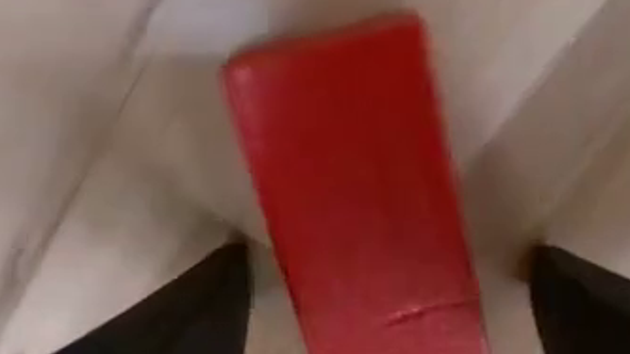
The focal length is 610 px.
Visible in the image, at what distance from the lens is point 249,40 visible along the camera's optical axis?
3.86 inches

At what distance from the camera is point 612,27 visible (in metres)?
0.098

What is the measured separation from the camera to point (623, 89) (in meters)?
0.102

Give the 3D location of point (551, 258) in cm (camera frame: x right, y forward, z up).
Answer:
(3.9, 9.8, -1.3)

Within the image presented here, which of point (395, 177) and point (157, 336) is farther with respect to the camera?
point (395, 177)

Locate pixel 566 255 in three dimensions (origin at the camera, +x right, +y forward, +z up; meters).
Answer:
(0.042, 0.100, -0.013)

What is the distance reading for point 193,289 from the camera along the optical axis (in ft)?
0.287

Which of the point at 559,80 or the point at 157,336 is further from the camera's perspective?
the point at 559,80

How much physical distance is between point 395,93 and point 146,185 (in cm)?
4.7

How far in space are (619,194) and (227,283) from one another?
0.233ft

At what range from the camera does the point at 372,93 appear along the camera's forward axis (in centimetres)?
8.9

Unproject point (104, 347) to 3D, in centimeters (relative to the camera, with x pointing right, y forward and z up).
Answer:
(-2.4, 7.0, -1.9)

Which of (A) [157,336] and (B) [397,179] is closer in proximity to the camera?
(A) [157,336]

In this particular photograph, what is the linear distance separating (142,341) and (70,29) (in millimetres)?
53

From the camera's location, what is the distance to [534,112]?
0.103m

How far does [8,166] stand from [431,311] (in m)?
0.075

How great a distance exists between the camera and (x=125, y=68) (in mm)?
100

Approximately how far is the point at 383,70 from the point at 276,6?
2.2cm

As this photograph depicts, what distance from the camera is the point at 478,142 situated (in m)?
0.105

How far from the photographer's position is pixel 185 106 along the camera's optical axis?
0.102 meters

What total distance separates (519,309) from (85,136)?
85mm
